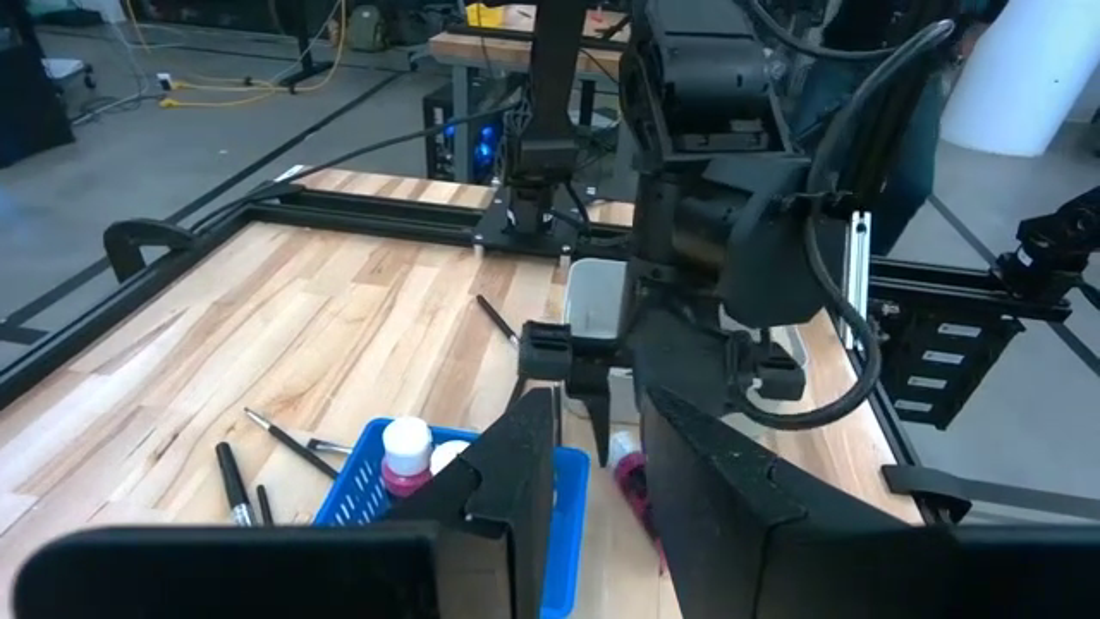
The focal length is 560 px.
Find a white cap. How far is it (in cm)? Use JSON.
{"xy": [406, 435], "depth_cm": 31.8}
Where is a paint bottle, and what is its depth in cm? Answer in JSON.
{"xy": [624, 454], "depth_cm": 41.8}
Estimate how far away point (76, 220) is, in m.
2.40
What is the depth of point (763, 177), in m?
0.25
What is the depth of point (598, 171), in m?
2.66
